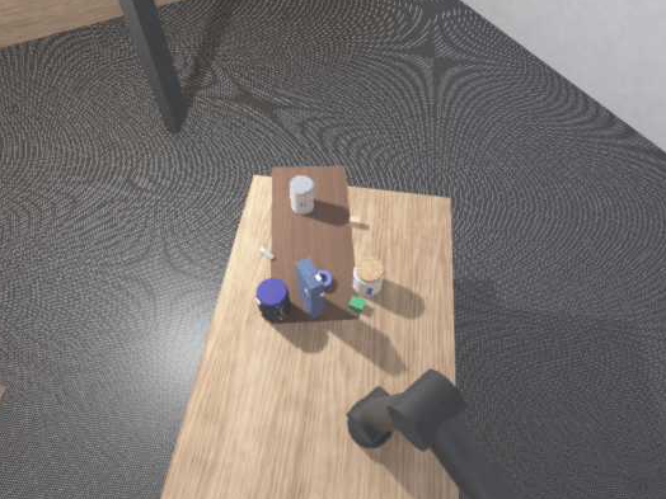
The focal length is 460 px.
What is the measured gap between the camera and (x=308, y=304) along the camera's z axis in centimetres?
123.8

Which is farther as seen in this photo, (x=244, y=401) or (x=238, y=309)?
(x=238, y=309)

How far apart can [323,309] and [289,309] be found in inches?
3.72

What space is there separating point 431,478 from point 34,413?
4.980 feet

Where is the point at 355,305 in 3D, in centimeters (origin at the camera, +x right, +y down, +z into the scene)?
(6.3, 15.7, 128.2)

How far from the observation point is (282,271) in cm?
135.9

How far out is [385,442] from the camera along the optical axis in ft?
3.594

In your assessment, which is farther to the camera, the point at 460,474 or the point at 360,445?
the point at 360,445

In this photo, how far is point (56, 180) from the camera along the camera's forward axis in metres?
2.365

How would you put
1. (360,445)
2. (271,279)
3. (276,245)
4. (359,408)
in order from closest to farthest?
(359,408), (360,445), (271,279), (276,245)

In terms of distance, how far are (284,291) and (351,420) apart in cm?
36.2

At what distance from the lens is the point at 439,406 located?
70.9 cm

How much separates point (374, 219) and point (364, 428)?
68.1 cm

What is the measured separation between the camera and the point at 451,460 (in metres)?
0.697

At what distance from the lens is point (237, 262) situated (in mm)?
1372

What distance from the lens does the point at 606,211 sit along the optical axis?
2.360m

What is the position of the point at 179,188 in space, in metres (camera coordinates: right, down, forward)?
(-0.780, -0.311, 2.361)
